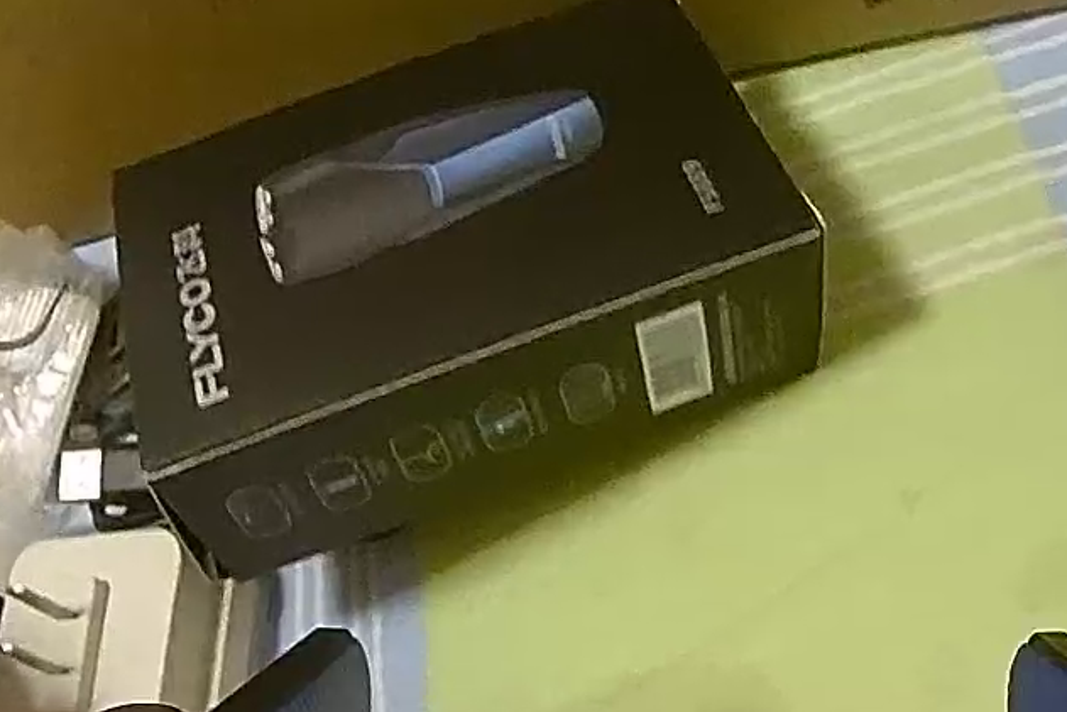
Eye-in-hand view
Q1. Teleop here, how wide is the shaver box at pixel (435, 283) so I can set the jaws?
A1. 0.086 m.

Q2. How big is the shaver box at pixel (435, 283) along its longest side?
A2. 0.124 m.

